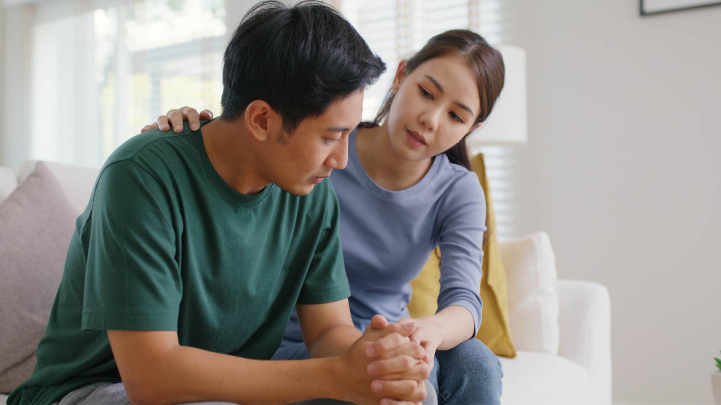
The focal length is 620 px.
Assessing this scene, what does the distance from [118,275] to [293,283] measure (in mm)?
349

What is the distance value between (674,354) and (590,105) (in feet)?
3.43

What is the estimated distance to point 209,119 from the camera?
113 cm

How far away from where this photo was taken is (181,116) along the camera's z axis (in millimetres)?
1075

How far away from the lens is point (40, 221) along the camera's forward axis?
1394mm

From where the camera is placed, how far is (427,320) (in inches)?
43.1

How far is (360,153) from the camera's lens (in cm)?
144

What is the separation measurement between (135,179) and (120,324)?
0.68ft

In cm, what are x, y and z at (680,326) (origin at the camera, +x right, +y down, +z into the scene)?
(124, 48, 240)

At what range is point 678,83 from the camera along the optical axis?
240 cm

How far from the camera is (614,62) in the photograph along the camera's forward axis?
2516 mm

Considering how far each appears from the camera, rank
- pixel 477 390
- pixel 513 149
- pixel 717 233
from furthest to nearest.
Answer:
pixel 513 149, pixel 717 233, pixel 477 390

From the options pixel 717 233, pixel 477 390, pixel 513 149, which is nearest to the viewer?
pixel 477 390

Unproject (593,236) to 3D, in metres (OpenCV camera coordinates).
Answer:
(0.98, 0.14, 2.59)

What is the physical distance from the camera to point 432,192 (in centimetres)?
141

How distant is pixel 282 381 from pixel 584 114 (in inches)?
82.1

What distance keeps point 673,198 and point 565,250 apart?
0.47 meters

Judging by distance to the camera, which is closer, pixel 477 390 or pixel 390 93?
pixel 477 390

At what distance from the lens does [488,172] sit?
2850 millimetres

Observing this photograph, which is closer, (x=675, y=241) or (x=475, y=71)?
(x=475, y=71)

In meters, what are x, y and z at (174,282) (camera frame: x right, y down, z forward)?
(-0.27, 0.12, 0.91)

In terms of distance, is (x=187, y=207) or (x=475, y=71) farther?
(x=475, y=71)

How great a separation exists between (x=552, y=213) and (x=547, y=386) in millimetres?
1258
